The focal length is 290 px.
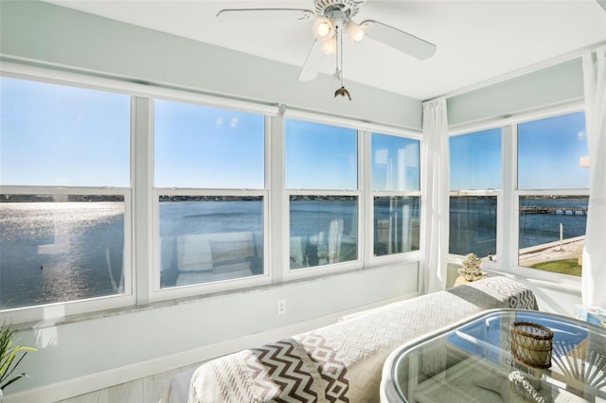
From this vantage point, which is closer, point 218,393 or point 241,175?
point 218,393

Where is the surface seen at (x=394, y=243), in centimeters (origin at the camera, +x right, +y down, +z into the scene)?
(110, 51, 348)

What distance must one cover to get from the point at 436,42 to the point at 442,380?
7.25 ft

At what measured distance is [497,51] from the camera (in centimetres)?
229

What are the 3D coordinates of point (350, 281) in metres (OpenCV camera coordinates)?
(0.49, 0.82, 2.97)

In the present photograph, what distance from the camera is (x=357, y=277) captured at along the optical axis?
3012 mm

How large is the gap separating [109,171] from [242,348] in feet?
5.58

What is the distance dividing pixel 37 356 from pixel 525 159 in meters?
4.23

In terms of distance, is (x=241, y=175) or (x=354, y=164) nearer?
(x=241, y=175)

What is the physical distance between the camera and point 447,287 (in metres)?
3.40

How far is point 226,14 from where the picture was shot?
1.34 metres

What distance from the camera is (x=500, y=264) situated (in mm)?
3014

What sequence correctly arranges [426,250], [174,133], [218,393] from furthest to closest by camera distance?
[426,250]
[174,133]
[218,393]

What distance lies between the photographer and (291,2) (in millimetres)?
1707

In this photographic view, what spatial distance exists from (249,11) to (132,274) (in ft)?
6.09

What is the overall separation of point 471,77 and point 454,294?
88.9 inches

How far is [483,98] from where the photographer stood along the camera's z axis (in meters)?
3.05

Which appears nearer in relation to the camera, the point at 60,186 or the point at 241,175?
the point at 60,186

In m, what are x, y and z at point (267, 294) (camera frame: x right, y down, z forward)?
(-0.31, 0.81, 2.50)

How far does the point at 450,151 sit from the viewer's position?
3492 millimetres

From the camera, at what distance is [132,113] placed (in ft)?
6.78

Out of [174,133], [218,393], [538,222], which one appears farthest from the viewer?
[538,222]

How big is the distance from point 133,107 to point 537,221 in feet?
12.1
